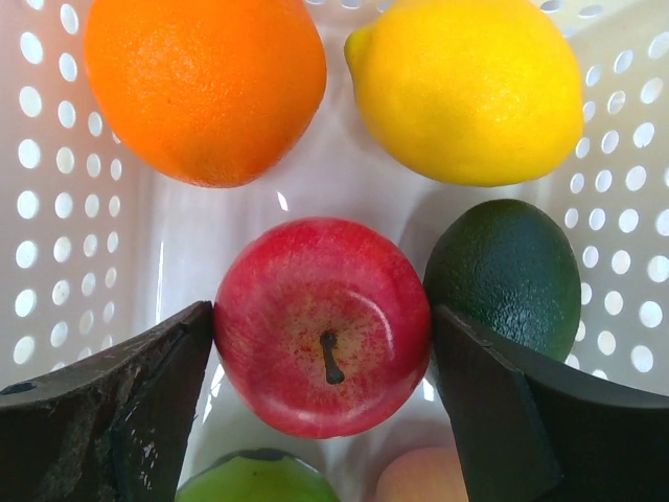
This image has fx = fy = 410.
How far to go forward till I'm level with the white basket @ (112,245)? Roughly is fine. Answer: roughly 3 cm
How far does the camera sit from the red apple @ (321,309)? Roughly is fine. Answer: roughly 12 cm
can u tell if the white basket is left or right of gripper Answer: left
